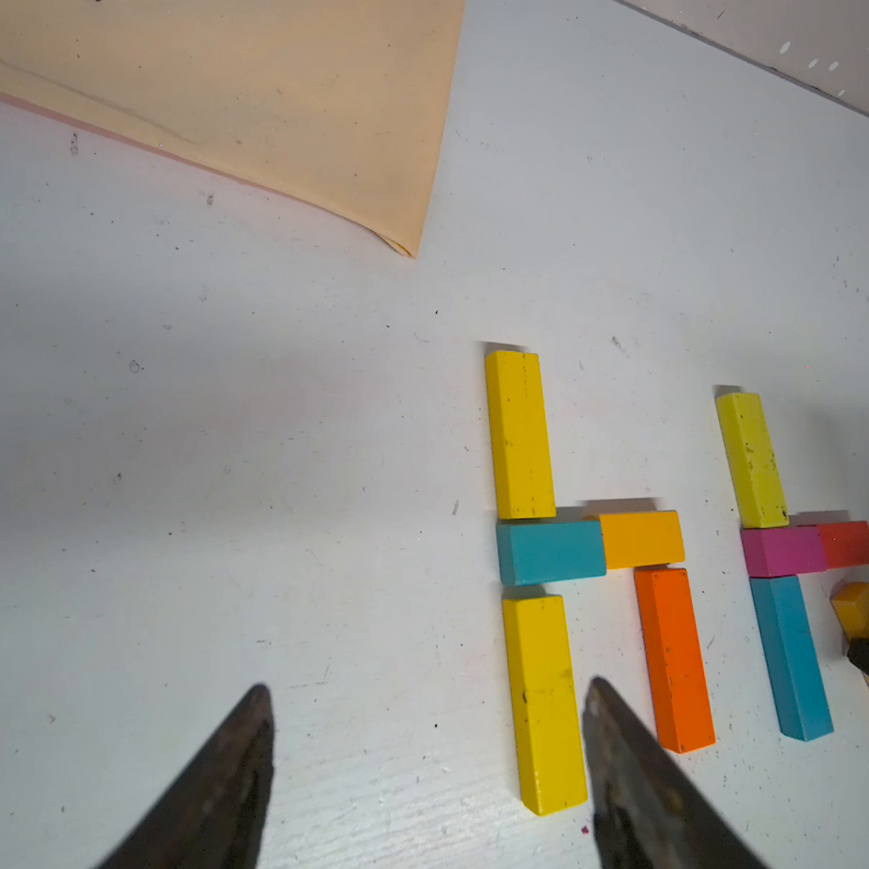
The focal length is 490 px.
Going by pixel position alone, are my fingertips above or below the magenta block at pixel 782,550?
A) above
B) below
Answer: B) below
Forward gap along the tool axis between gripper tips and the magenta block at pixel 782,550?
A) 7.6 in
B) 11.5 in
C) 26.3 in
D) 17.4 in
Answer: A) 7.6 in
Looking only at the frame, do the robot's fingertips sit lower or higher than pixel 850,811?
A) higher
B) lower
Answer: A) higher
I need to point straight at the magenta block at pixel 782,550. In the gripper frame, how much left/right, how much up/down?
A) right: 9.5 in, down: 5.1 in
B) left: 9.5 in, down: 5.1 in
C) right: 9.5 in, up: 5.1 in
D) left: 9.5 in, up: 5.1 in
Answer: A) right: 9.5 in, down: 5.1 in
